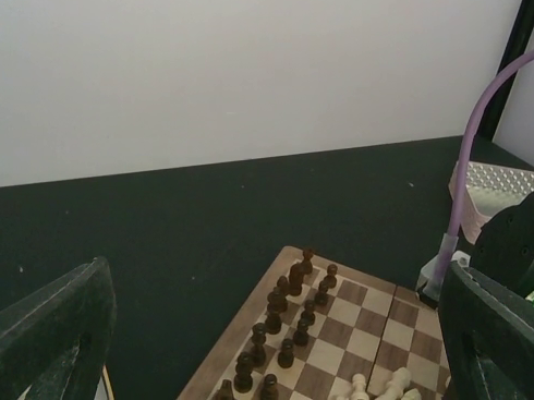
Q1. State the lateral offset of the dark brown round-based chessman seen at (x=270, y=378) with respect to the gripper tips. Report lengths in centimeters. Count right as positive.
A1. -0.8

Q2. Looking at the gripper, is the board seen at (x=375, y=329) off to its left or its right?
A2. right

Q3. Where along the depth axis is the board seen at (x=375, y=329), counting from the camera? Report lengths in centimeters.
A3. 44.2

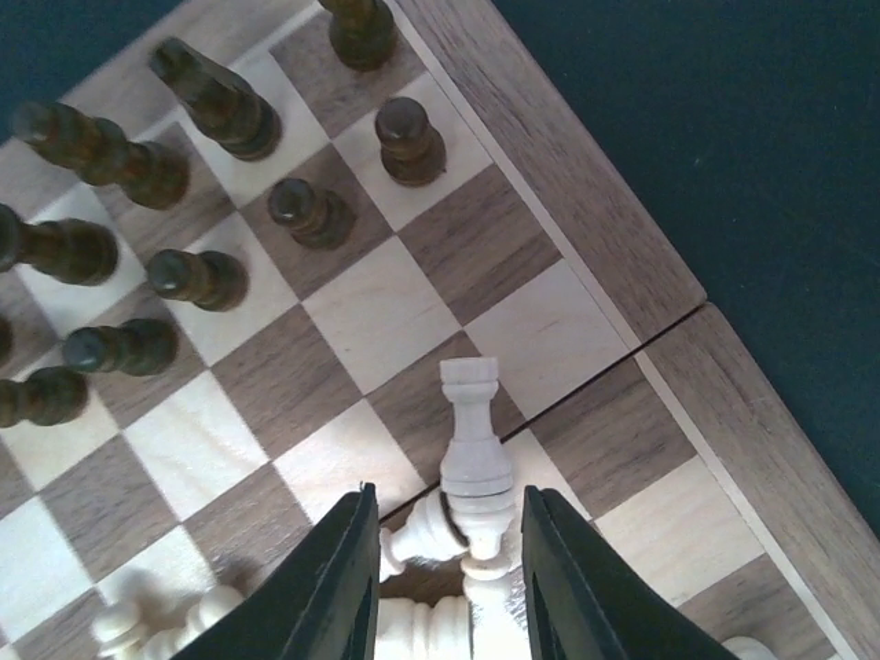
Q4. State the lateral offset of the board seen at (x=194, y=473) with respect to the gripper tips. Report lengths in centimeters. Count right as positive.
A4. -6.7

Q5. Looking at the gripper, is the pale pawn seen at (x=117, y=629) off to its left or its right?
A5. left

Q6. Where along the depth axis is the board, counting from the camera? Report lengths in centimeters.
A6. 14.3

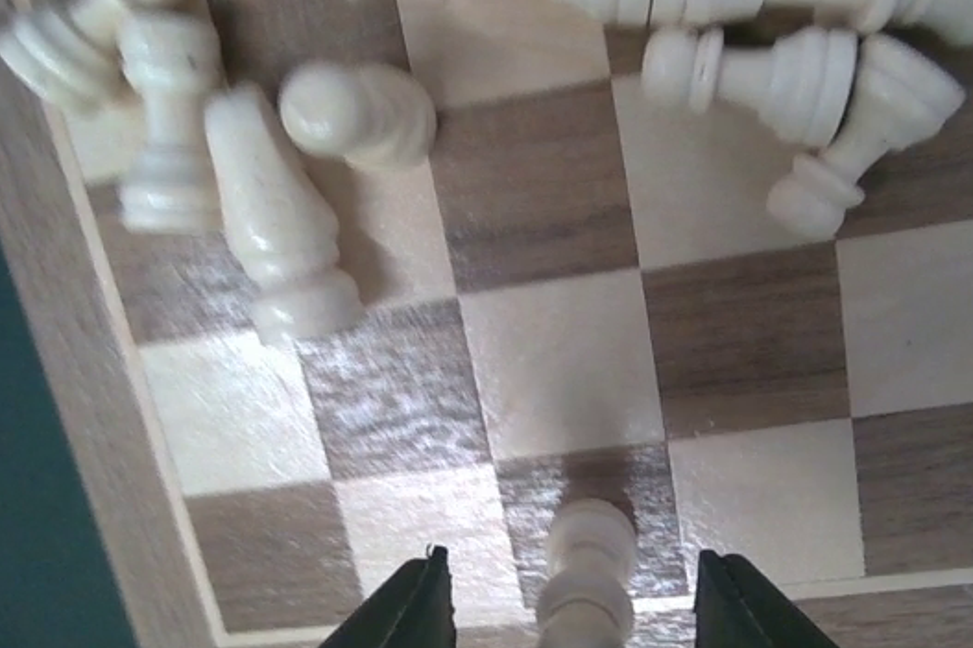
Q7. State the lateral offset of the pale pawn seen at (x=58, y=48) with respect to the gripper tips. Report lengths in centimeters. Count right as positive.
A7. -7.6

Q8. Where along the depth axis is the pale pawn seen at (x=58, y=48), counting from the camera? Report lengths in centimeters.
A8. 10.5

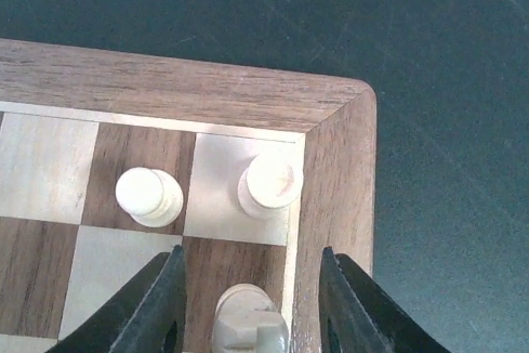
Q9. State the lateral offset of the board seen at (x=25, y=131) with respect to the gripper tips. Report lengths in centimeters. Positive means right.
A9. -6.9

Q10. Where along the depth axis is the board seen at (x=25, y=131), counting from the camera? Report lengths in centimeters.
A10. 12.6

